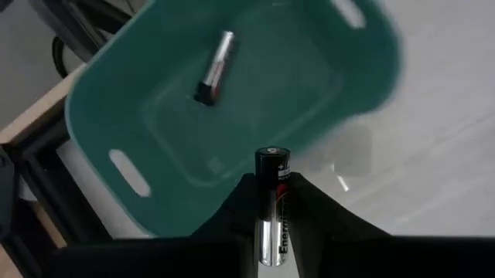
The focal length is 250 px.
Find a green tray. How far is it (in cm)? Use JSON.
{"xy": [313, 66], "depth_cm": 16.4}
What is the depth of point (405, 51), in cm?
15.6
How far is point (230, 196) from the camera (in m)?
0.082
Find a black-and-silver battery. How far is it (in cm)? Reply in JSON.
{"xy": [206, 95], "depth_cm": 16.8}
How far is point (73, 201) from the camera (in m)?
0.197
